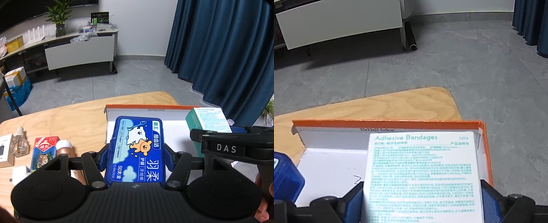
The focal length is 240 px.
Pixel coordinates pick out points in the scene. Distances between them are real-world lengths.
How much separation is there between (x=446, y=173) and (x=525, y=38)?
1.468m

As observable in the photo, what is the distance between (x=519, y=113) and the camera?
0.878 m

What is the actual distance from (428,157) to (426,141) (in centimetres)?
1.1

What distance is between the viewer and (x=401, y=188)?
4.79 inches

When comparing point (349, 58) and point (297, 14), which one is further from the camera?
point (349, 58)

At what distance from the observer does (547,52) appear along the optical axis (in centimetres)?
116.9

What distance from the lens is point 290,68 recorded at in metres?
1.360

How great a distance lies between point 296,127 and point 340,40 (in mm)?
1377

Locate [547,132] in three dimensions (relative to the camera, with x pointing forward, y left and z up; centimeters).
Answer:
(78.3, -49.7, -7.2)

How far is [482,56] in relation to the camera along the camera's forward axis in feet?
4.044

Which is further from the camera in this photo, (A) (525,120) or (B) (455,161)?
(A) (525,120)

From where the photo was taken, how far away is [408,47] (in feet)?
4.436

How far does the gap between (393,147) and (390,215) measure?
0.132 ft

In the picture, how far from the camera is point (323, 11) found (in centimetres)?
103.0

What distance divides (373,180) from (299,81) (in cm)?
126.4

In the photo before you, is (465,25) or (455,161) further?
(465,25)

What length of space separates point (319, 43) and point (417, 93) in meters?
1.398

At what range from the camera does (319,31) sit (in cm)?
109.4

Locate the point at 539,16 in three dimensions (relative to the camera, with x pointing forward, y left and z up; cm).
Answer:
(117.0, -72.4, 55.8)

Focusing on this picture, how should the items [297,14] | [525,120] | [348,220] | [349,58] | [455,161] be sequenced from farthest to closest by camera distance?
[349,58], [297,14], [525,120], [455,161], [348,220]

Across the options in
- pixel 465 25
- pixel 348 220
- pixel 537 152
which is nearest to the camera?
pixel 348 220

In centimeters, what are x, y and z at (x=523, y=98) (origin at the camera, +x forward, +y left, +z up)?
(94.2, -46.8, 6.1)

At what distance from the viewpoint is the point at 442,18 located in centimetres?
158.8
